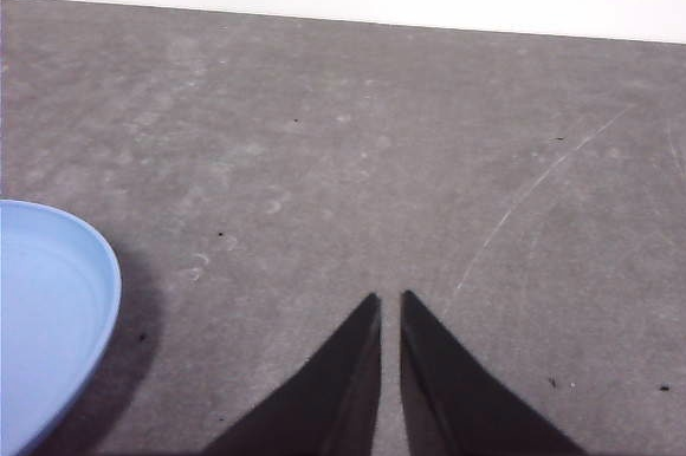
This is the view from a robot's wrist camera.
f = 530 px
How should I move, left or right, to get my gripper in line with the blue plate located at [46, 314]?

Looks like left.

What vertical offset, in the gripper frame, lies between the blue plate located at [46, 314] and the gripper's approach axis? Give it in centimeters.

Target offset 8.4 cm down.

Tell me how much farther the gripper must advance to line up with the blue plate located at [46, 314]. Give it in centimeters.

Close to 11.9 cm.

